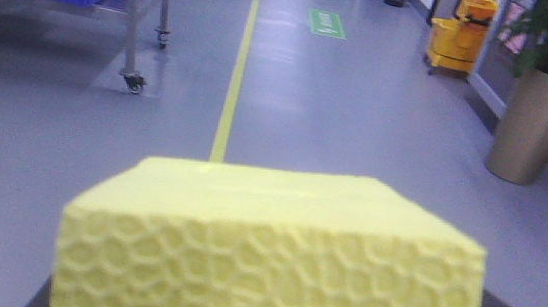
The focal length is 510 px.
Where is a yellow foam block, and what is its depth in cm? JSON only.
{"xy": [264, 291], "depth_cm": 7.2}
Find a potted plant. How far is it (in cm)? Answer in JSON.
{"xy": [536, 77], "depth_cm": 217.3}
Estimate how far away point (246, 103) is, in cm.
247.2
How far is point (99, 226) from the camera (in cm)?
6.9
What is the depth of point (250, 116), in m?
2.37
